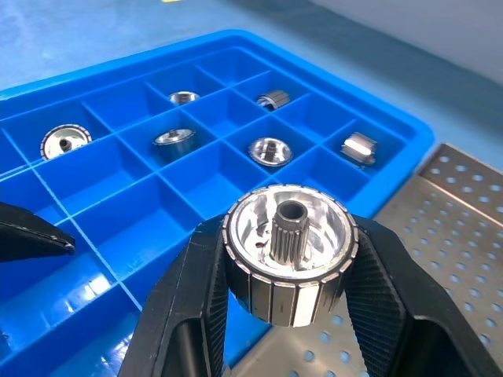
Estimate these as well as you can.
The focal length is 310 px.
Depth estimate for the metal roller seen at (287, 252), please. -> Looks like 7.7 cm.
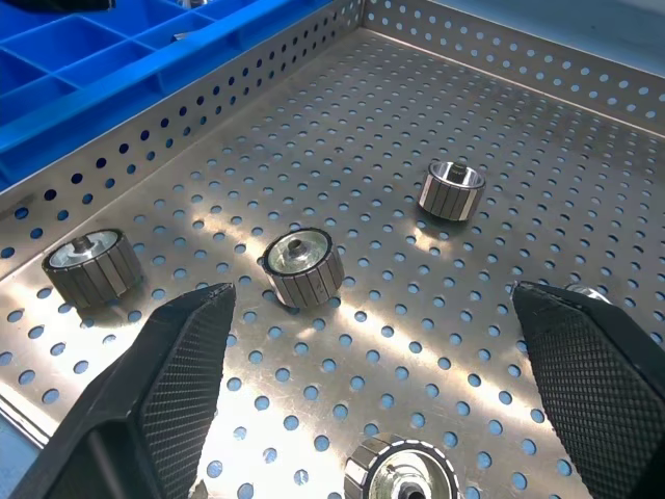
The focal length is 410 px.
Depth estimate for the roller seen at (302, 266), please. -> Looks like 21.4 cm.
